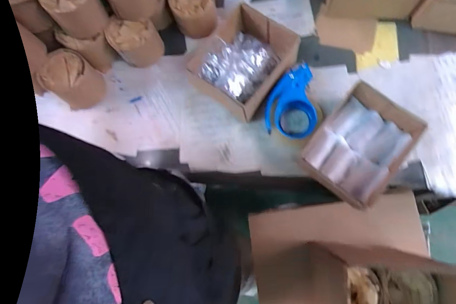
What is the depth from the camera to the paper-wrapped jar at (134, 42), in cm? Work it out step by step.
Opposite edges: (107, 42), (163, 42)
True span across the line of sight ≈ 11.9 cm
Apparent span = 163 - 107 = 56 px
Focal length ≈ 300 px
Depth = focal length * true span / apparent span = 300 * 11.9 / 56 = 63.8 cm
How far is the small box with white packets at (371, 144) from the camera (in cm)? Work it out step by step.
Opposite edges: (391, 99), (327, 189)
True span across the line of sight ≈ 20.5 cm
Apparent span = sqrt((391 - 327)^2 + (189 - 99)^2) = 110 px
Depth = focal length * true span / apparent span = 300 * 20.5 / 110 = 55.9 cm
